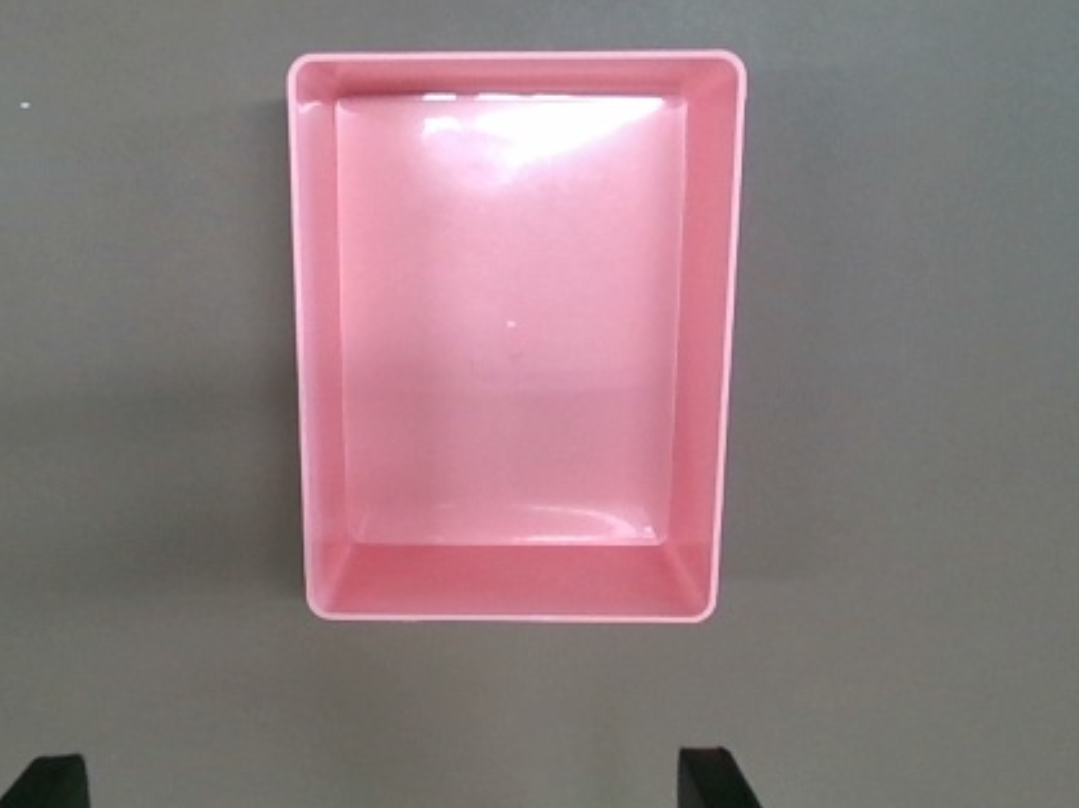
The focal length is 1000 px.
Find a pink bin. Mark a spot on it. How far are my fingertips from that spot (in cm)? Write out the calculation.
Where the fingertips would meet: pixel (385, 768), depth: about 16.4 cm
Pink bin: pixel (516, 220), depth: about 63.4 cm
Ahead = object depth - fingertip depth = 63.4 - 16.4 = 47.0 cm
Right of the fingertips: about 5.2 cm
Down from the fingertips: about -17.8 cm
Straight-line distance = sqrt(ahead^2 + right^2 + down^2) = sqrt(47.0^2 + 5.2^2 + (-17.8)^2) = 50.5 cm
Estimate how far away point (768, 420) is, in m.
0.657
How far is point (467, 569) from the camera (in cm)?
65.1
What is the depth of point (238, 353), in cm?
66.0
